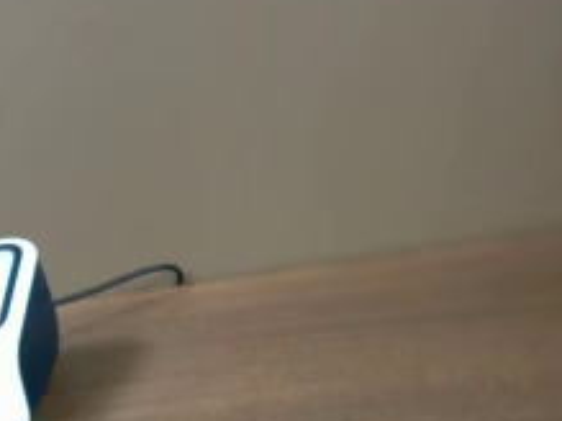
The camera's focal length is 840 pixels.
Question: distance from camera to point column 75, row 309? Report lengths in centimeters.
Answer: 63.2cm.

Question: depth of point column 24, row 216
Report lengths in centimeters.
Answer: 62.6cm.

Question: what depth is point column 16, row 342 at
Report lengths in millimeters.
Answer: 459mm.

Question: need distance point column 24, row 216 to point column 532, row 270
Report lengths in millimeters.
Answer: 368mm.

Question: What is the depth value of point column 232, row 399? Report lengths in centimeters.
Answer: 47.4cm.

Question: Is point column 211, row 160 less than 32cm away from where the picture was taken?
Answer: No.

